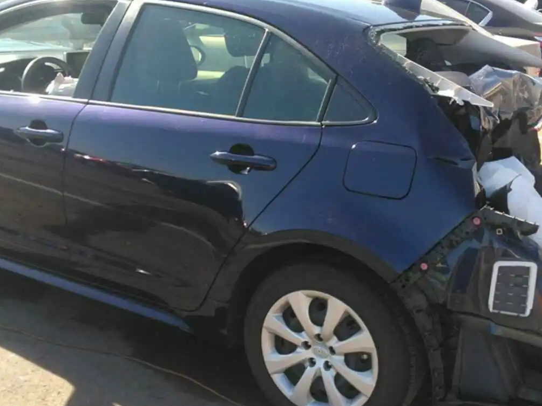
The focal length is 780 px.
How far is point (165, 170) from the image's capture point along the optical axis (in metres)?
3.26

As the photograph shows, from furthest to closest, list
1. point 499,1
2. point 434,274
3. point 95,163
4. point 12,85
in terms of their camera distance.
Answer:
1. point 499,1
2. point 12,85
3. point 95,163
4. point 434,274

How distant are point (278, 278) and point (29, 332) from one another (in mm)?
1516

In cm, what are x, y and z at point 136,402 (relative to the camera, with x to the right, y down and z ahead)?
(-58, 86, 332)

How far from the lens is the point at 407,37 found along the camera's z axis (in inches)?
136

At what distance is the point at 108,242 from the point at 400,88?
147 centimetres

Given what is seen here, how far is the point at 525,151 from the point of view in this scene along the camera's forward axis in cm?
381

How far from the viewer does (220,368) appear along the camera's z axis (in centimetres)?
366

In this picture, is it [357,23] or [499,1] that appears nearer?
[357,23]

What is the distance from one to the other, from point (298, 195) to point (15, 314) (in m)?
1.92

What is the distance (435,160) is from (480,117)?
29 cm

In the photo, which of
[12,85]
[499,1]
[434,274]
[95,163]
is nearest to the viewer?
[434,274]

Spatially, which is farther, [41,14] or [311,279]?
[41,14]

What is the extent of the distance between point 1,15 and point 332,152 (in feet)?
6.85

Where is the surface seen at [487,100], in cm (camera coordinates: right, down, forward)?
(86, -41, 314)

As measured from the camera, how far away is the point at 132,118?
3415 millimetres

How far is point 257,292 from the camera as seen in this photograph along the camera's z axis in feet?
10.4

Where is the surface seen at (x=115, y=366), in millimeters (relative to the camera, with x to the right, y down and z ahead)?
(-726, 768, 3596)

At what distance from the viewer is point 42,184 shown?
3640 millimetres

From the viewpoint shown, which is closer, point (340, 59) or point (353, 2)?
point (340, 59)

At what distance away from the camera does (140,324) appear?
403 centimetres

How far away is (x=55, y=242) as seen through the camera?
369 centimetres

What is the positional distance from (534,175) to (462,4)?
8533 mm
